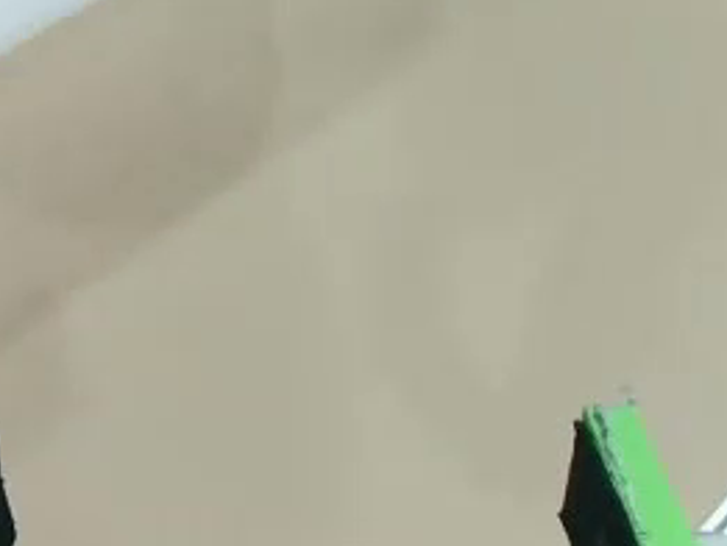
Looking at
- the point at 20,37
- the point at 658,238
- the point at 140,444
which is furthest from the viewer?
the point at 658,238

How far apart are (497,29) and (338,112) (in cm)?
10.6

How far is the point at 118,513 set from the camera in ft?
1.264

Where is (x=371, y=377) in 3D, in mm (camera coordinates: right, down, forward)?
(4, 45, 435)

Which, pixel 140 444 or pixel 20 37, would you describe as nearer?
pixel 140 444

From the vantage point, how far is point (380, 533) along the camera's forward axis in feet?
1.363

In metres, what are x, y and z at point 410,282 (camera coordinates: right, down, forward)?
(0.021, 0.004, 0.453)

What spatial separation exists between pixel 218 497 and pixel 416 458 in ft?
0.288

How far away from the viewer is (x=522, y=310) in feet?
1.532

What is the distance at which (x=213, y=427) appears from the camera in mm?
407

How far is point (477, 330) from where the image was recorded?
45.7cm

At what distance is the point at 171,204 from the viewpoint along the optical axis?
1.411ft

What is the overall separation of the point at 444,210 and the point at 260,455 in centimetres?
14.4

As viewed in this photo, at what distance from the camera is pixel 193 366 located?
0.413 meters

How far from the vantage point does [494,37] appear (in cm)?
50.9

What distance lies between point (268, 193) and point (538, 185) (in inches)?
5.35

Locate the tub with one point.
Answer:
[40, 18]
